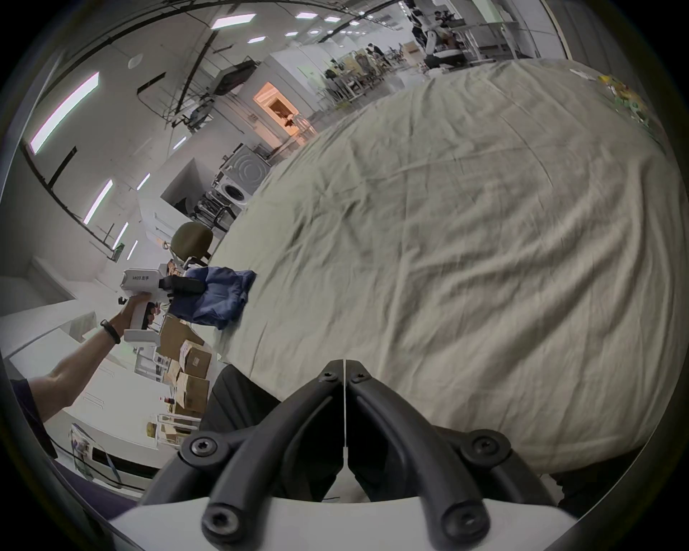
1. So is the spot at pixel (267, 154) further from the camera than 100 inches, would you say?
Yes.
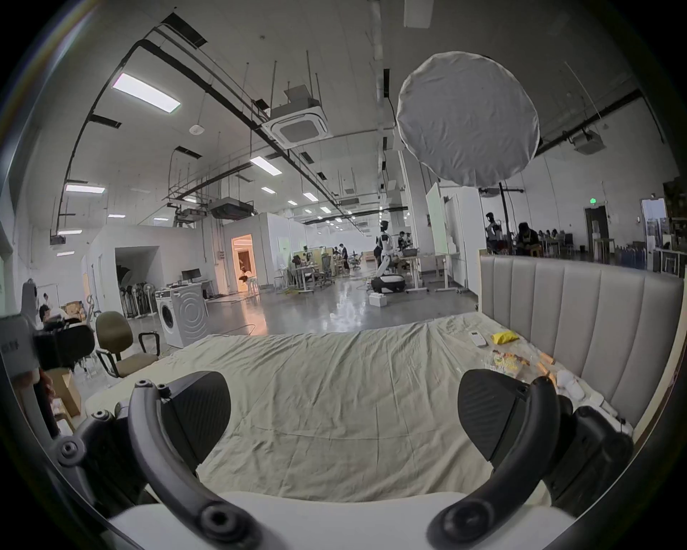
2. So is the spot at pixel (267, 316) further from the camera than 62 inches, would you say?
Yes.
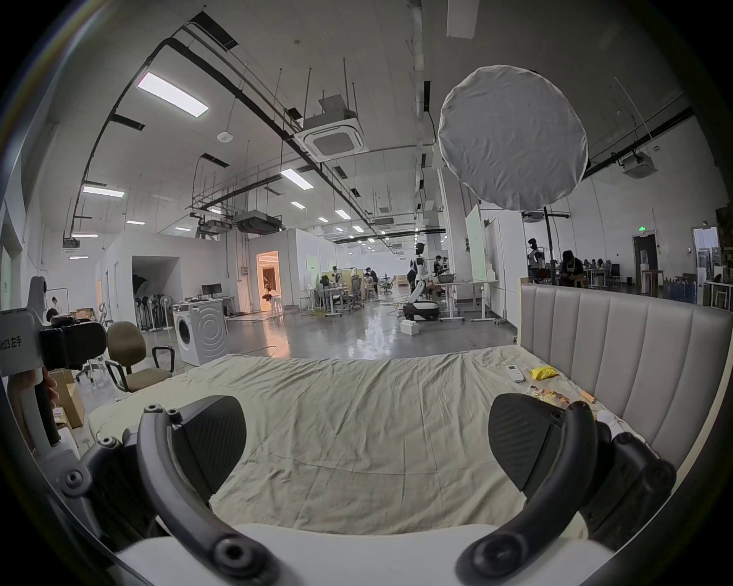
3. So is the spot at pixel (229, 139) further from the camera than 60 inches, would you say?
Yes.
